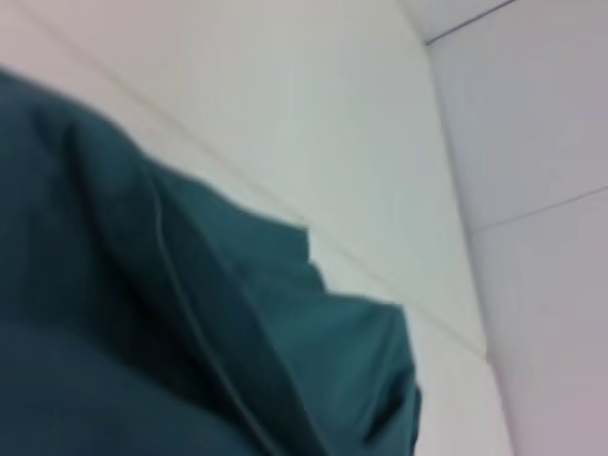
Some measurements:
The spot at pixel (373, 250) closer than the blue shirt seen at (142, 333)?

no

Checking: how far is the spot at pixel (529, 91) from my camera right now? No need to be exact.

Roughly 90 centimetres.

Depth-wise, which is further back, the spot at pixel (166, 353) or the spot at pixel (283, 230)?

The spot at pixel (283, 230) lies farther out.

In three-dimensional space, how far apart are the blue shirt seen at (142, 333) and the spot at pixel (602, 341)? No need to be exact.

Approximately 66 centimetres.

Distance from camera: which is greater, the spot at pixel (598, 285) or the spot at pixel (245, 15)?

The spot at pixel (598, 285).

